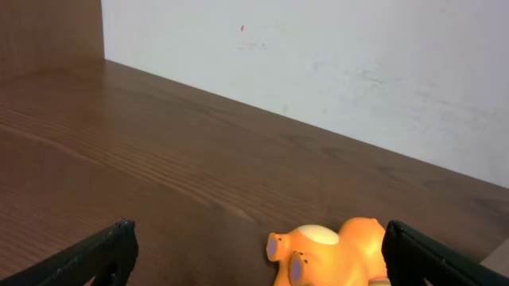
- left or right from the jaws to the toy at x=324, y=257: right
- TCP vertical move in camera frame for the toy at x=324, y=257: down
- remaining stroke from the jaw tips to the toy at x=324, y=257 (centimetres): 8
